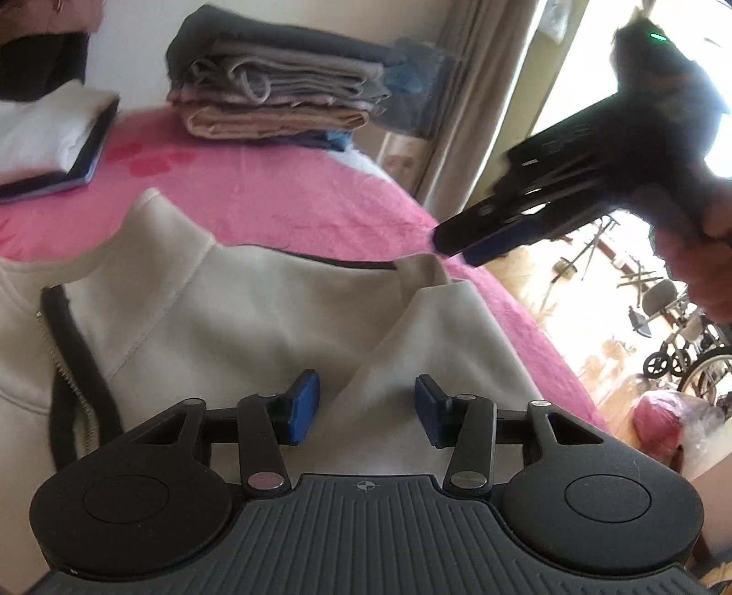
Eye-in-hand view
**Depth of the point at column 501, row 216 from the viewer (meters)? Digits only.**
0.145

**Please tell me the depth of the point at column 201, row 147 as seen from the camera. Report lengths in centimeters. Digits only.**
32.6

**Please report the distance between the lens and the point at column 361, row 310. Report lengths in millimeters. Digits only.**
196

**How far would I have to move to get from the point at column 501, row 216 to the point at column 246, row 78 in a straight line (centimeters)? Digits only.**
28.9

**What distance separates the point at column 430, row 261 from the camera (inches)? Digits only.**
8.7

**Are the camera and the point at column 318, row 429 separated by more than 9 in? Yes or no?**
No.

